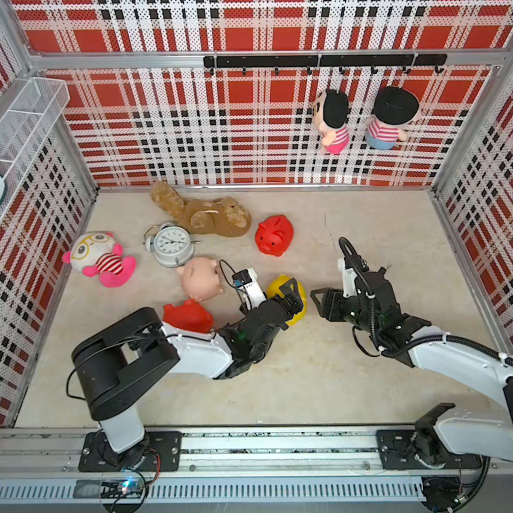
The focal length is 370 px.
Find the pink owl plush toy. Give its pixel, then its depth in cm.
(96, 251), 99.1 cm
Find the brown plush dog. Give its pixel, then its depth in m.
(221, 216), 1.040 m
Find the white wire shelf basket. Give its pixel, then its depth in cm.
(10, 147), 80.2 cm
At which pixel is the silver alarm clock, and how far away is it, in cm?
(170, 244), 104.7 cm
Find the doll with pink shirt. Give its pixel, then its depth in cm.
(330, 107), 94.4 cm
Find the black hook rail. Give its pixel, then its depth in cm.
(406, 60), 90.5 cm
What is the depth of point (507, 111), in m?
0.955
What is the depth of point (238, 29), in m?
0.876
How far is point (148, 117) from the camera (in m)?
1.072
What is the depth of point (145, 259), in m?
1.048
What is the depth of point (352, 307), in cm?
76.0
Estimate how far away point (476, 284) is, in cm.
106.2
